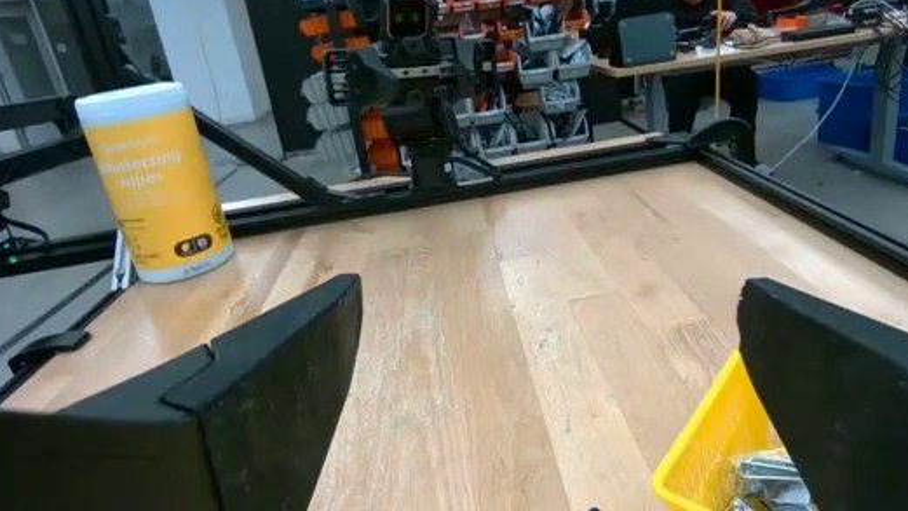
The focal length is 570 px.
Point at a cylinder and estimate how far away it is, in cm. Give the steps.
Location: (136, 119)
Edges: (127, 90), (189, 275)
Span in the image = sqrt((189 - 127)^2 + (275 - 90)^2) = 195 px
Actual span ≈ 20.9 cm
Depth = focal length * actual span / span in the image = 570 * 20.9 / 195 = 61.1 cm
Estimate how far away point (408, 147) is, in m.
0.75
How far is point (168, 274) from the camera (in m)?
0.63
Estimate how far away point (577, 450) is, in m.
0.32
